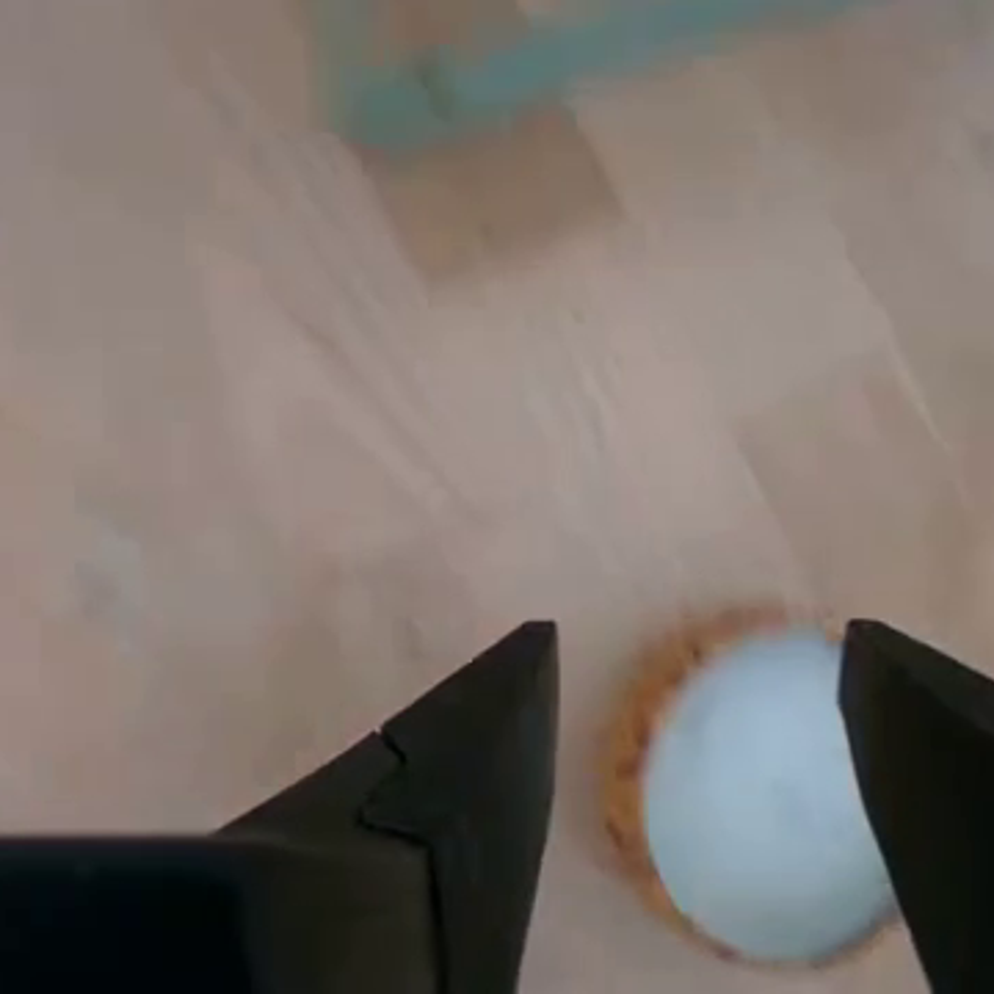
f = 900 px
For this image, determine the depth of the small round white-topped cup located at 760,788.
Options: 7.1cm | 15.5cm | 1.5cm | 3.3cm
15.5cm

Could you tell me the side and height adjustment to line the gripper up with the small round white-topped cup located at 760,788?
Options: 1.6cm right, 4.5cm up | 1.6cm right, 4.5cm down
1.6cm right, 4.5cm down

